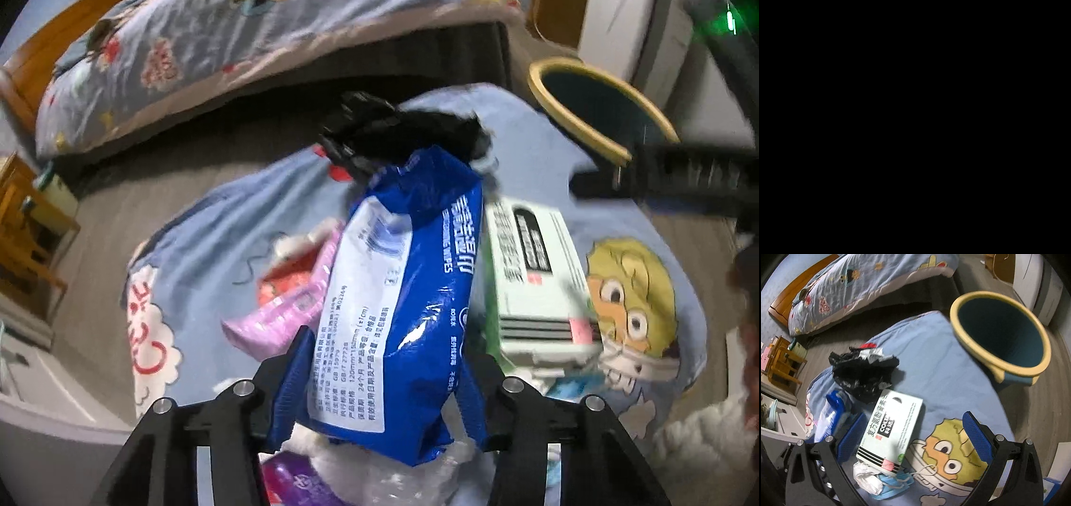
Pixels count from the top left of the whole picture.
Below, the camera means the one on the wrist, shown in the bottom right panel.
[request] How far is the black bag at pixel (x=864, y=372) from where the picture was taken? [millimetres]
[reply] 194 millimetres
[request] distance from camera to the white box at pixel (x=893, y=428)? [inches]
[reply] 6.4 inches
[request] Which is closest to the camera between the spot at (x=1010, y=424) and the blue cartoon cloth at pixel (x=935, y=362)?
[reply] The blue cartoon cloth at pixel (x=935, y=362)
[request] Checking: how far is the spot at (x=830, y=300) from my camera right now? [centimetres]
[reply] 45.9 centimetres
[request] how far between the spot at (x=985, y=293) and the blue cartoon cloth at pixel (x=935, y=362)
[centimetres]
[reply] 26.2 centimetres
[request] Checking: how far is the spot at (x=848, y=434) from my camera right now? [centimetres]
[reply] 7.4 centimetres
